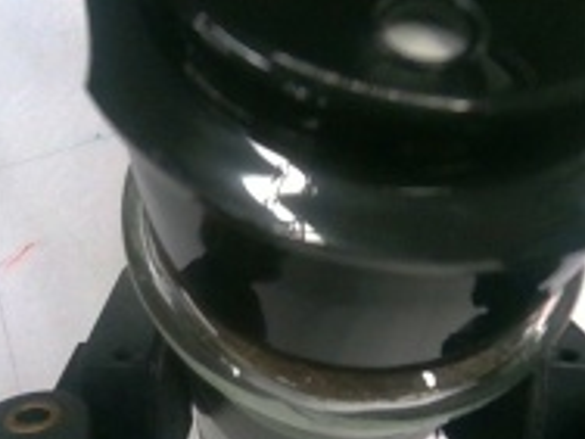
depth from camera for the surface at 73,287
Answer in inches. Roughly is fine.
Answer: 9
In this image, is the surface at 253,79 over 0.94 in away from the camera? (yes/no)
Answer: Yes
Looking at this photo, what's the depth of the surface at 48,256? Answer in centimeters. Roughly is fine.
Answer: 23
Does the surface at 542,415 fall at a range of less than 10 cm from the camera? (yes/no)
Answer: Yes
